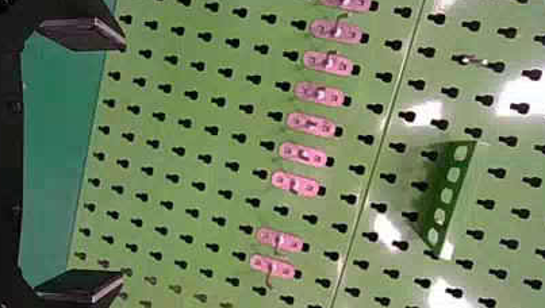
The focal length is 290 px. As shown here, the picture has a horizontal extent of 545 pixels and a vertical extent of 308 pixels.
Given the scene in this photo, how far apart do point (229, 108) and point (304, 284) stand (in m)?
0.34

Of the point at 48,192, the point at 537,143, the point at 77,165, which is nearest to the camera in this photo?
the point at 537,143

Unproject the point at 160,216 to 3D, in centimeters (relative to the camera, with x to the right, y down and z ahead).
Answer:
(-21.4, 12.0, 54.9)

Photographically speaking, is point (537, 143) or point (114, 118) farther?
point (114, 118)

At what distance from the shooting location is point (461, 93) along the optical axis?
466 millimetres

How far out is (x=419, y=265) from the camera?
48.9cm

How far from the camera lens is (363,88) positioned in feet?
1.59

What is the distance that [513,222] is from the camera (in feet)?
1.53

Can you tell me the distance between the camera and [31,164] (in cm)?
44.8

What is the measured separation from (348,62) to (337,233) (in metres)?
0.29

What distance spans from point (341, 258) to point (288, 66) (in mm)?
343

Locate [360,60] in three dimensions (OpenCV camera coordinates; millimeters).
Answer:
(144, -155, 484)

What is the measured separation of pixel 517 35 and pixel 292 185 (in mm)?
418

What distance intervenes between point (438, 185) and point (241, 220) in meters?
0.34

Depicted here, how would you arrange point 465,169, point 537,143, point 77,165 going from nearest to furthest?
point 465,169 → point 537,143 → point 77,165

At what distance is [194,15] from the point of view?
517mm

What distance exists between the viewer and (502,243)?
1.582 feet

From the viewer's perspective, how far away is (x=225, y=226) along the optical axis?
532 millimetres

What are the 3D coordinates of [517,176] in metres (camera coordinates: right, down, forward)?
(0.386, 0.035, 0.461)

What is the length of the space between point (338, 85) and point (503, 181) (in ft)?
0.99

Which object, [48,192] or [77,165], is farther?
[77,165]

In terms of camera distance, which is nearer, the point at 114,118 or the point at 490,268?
the point at 490,268

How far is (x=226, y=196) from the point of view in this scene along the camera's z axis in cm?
53.7
